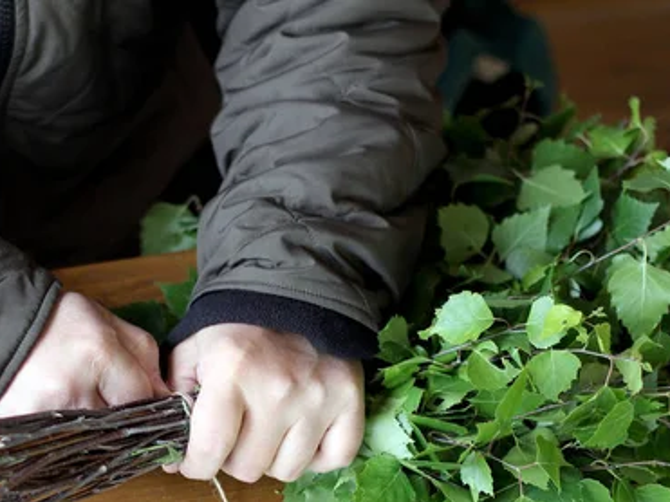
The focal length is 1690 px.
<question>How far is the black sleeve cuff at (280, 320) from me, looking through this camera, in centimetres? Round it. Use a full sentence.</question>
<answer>The black sleeve cuff at (280, 320) has a depth from the camera of 82 cm.</answer>
